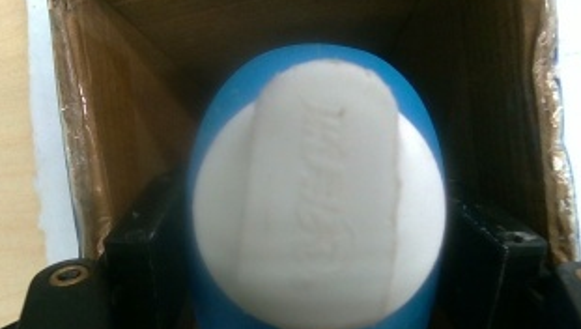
Between the spot at pixel [479, 146] and the spot at pixel [425, 17], the more distant from the lens is the spot at pixel [425, 17].
Measured from the camera, the farther of the spot at pixel [40, 249] and the bottle at pixel [316, 232] is the spot at pixel [40, 249].
The range from the camera to the spot at pixel [4, 296] is 27.5 centimeters.
